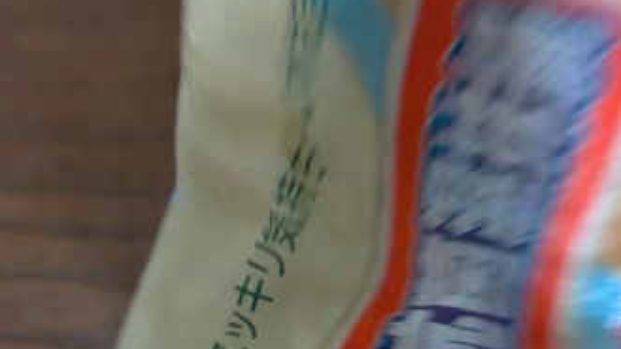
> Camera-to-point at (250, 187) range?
119 millimetres
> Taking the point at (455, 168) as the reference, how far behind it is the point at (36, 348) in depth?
42 millimetres
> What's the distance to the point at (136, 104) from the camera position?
152 millimetres
